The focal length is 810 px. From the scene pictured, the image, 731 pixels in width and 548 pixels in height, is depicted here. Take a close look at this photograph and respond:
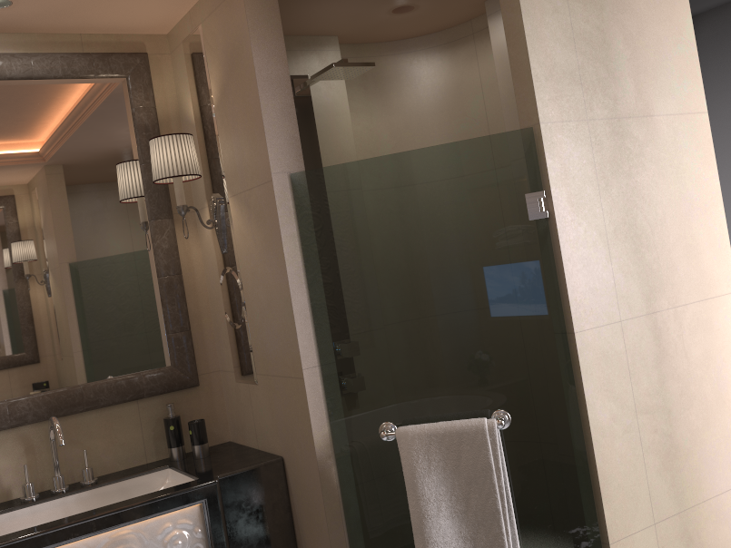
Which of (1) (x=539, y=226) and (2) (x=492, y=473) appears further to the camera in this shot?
(1) (x=539, y=226)

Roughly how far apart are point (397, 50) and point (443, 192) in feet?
7.17

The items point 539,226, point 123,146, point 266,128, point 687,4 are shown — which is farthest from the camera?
point 539,226

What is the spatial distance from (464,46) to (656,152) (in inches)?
53.3

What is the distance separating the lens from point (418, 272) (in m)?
5.74

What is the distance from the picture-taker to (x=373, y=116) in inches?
149

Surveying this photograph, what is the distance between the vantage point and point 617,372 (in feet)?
8.16

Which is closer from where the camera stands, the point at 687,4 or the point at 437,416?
the point at 687,4

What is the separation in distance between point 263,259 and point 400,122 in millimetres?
1414

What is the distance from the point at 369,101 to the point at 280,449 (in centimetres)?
176

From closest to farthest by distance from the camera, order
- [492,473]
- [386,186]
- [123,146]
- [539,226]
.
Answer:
[492,473]
[123,146]
[539,226]
[386,186]

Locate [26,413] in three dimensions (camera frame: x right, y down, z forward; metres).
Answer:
(-1.17, 0.48, 2.79)

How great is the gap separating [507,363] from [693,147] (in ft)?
10.1

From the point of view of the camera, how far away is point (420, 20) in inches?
140

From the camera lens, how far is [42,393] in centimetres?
283

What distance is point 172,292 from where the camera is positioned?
10.1ft

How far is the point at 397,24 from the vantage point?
11.7 feet

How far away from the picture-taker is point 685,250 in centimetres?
269

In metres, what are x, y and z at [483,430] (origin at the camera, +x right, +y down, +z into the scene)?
(0.35, 0.46, 2.40)

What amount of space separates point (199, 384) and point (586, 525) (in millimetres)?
2809

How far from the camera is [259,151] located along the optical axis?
261 centimetres

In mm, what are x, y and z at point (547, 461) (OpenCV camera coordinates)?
(1217, 1255, 5461)
